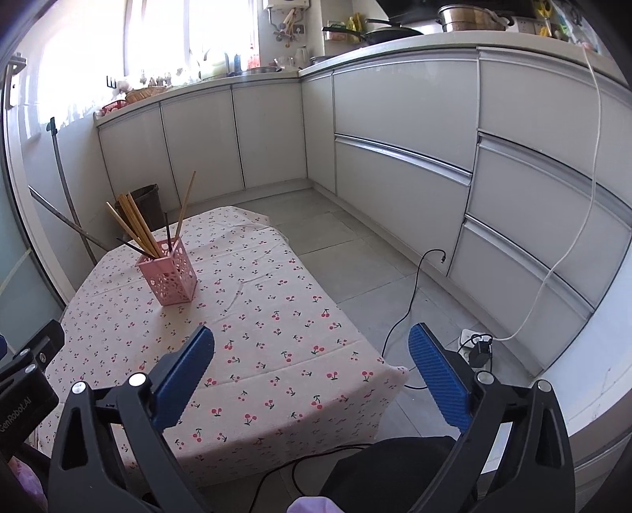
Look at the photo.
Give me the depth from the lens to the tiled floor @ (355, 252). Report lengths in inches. 37.0
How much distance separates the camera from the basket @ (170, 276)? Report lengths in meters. 0.355
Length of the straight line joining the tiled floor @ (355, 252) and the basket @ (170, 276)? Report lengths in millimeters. 715
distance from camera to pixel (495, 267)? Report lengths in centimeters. 47.4
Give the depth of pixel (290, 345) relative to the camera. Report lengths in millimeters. 317
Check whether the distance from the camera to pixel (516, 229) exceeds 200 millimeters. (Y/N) Y.
